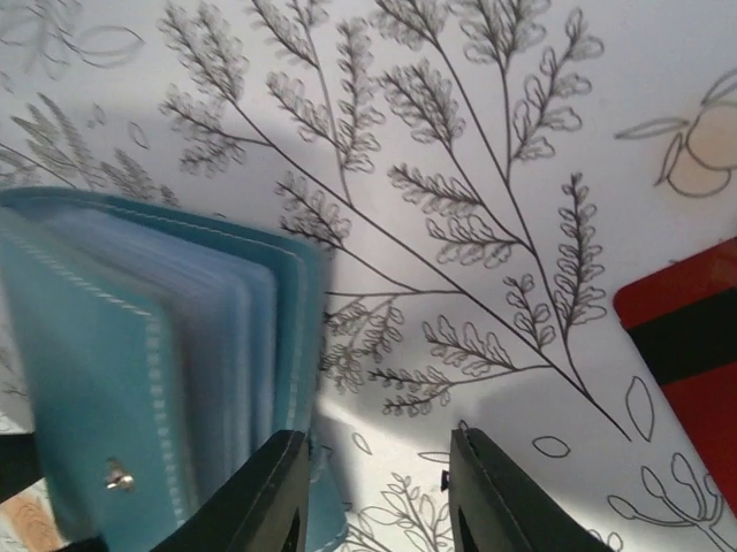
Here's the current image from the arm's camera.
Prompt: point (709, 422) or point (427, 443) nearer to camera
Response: Point (709, 422)

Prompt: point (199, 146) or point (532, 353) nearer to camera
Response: Point (532, 353)

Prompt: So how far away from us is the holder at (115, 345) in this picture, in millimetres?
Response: About 100 mm

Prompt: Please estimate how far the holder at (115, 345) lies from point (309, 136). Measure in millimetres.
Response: About 58 mm

